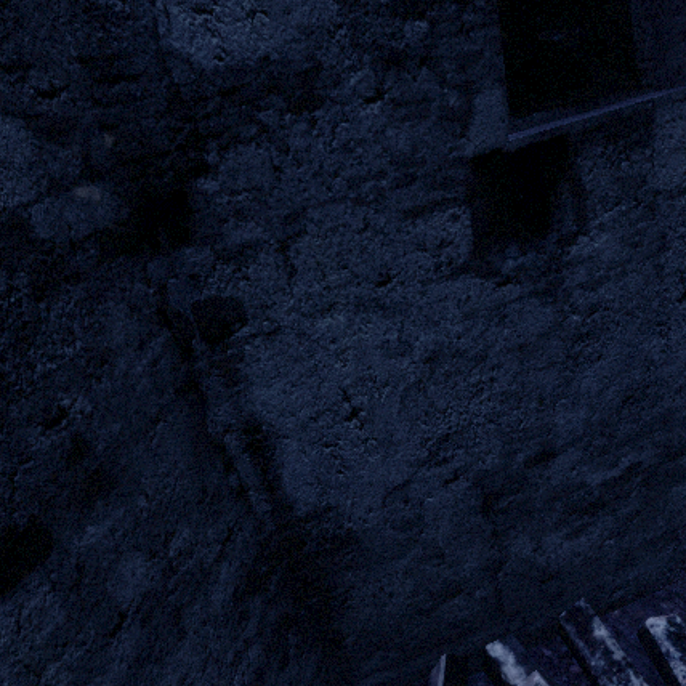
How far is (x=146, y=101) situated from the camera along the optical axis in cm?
177

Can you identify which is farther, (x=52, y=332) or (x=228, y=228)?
(x=228, y=228)

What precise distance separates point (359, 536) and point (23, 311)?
6.05 ft

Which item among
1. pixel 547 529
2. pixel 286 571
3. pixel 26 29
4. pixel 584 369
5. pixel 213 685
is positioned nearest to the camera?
pixel 26 29

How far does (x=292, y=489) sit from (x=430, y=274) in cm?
116

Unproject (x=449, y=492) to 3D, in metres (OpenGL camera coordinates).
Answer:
(0.53, -0.75, -2.63)

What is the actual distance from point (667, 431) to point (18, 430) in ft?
10.2

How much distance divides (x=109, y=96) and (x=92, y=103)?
0.29 ft

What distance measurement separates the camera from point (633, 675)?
106 inches

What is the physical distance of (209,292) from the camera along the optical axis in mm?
2010

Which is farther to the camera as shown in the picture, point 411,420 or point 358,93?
point 411,420

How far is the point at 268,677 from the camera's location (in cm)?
225

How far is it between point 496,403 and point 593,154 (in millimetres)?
1195

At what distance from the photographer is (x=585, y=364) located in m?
2.65

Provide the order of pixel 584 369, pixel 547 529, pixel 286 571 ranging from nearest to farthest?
pixel 286 571
pixel 584 369
pixel 547 529

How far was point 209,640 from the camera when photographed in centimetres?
196

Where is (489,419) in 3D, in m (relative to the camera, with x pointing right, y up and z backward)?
(0.71, -0.37, -2.57)

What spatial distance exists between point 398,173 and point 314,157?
35cm

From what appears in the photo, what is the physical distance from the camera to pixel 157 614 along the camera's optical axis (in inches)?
68.3

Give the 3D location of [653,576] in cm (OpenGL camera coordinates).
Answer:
(185, -141, -324)

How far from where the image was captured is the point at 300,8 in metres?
1.84

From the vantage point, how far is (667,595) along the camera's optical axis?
3254 mm

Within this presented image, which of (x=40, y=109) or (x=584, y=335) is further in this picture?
(x=584, y=335)
